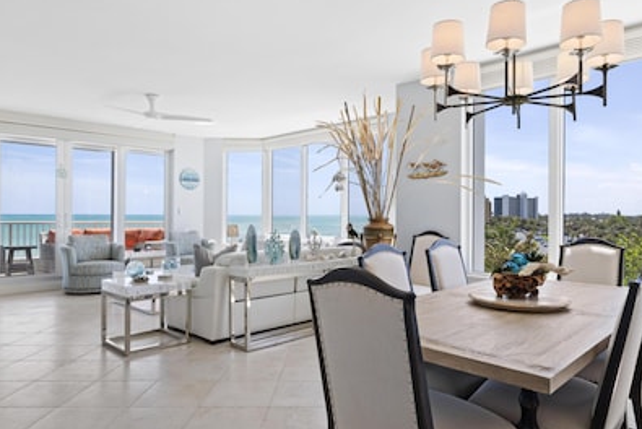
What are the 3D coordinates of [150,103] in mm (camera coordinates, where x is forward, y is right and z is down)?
(5741, -2055, -1354)

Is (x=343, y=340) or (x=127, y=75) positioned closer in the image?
(x=343, y=340)

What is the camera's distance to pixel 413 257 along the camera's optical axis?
4622 mm

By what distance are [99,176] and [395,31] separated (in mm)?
5848

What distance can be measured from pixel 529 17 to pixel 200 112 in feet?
15.5

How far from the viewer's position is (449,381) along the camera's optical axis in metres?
1.99

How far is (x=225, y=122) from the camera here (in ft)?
23.8

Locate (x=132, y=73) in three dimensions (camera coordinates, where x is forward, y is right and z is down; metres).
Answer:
(4.87, -1.92, -1.45)

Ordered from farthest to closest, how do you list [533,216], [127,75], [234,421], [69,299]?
[69,299]
[127,75]
[533,216]
[234,421]

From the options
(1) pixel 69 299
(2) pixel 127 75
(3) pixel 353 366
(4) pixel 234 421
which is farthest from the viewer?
(1) pixel 69 299

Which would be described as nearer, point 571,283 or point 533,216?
point 571,283

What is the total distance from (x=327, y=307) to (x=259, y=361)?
7.81 feet

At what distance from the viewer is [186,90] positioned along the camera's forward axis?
548 cm

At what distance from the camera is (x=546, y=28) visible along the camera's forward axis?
11.3 ft

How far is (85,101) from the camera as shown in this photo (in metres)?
6.04

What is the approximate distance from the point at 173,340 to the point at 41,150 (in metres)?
4.55

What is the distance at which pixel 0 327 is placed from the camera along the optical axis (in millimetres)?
4756

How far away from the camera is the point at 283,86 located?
524cm

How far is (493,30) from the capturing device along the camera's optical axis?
1993mm

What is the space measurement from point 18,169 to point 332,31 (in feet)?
18.4

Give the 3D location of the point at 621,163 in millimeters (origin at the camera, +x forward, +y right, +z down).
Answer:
(3619, 2496, -423)

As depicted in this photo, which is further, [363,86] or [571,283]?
[363,86]

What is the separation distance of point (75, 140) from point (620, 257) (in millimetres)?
7302
